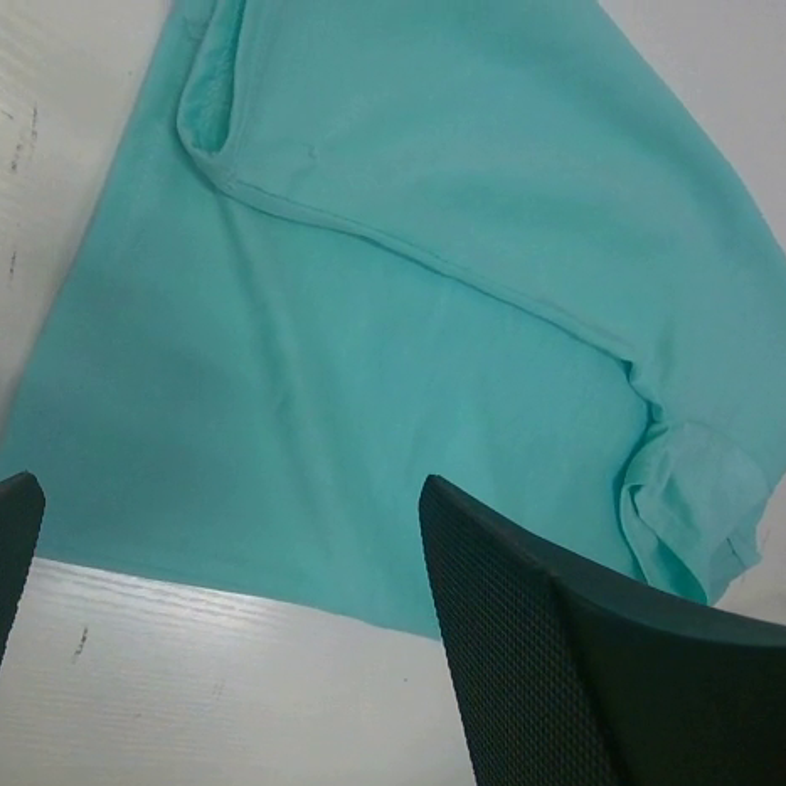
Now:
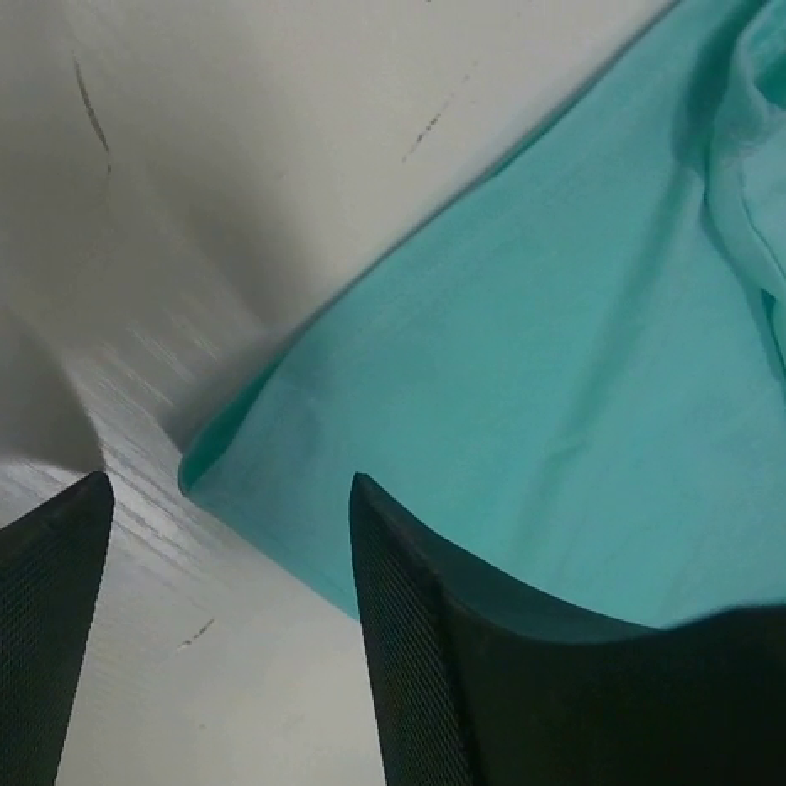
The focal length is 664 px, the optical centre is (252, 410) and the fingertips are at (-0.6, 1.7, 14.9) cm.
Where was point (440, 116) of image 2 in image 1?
[16, 252]
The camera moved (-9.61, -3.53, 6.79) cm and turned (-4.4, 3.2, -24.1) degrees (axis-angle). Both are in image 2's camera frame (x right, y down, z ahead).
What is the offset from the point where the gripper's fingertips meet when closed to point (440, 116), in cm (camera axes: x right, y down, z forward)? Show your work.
In image 1: (16, 252)
Lens distortion: small
Without the rotation = (16, 252) rotated by (4.4, -3.2, 24.1) degrees = (68, 100)
Shift in x = 68 - 440 = -372 px
Pixels from centre = 68 - 252 = -184 px
Depth = (focal length * move right - pixels from centre * move ahead) / shift = (664 * (-9.61) - (-184) * 6.79) / (-372) = (-6381.04 - (-1249.36)) / (-372) = -5131.68 / (-372) = 13.8 cm
Right of the camera = (x - centre x) * depth / focal length = (440 - 252) * 13.8 / 664 = 3.9 cm
Down from the camera = (y - centre y) * depth / focal length = (116 - 410) * 13.8 / 664 = -6.1 cm
From the fingertips = (right, down, depth) - fingertips = (3.9, -6.1, 13.8) - (-0.6, 1.7, 14.9) = (4.5, -7.8, -1.1) cm
Between the fingers? no
